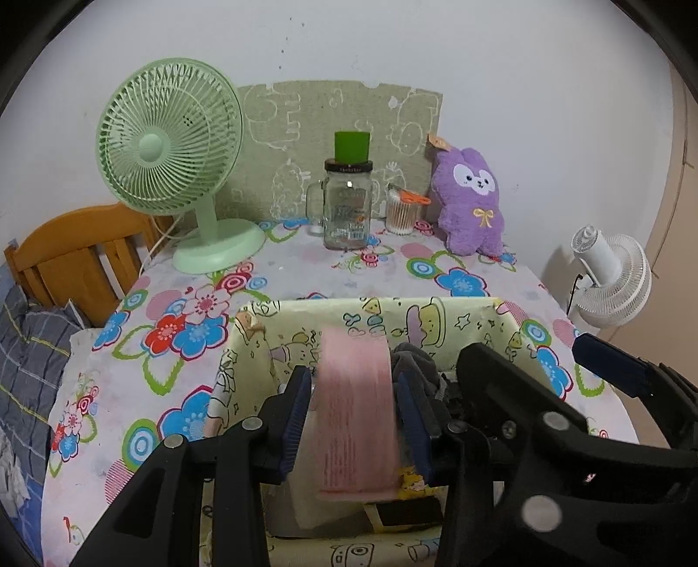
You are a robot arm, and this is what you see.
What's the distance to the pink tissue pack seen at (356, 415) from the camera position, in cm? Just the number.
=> 10.5
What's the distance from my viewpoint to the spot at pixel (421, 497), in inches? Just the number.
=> 4.2
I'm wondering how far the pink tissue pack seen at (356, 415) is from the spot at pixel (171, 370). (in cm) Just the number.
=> 23.9
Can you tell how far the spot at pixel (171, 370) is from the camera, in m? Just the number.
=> 0.238
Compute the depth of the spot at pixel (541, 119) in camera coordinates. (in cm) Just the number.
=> 39.1
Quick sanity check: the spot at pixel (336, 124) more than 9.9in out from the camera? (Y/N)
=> Y
